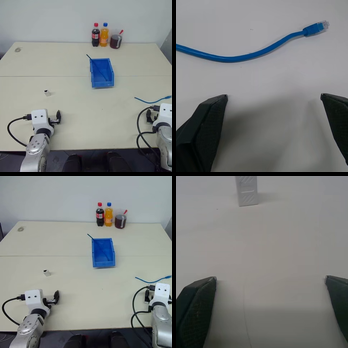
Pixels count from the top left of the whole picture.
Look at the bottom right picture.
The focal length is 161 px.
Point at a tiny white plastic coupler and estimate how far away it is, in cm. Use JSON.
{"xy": [245, 187], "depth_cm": 15.2}
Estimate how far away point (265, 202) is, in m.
0.164
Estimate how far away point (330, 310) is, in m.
0.092
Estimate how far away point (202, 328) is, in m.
0.075
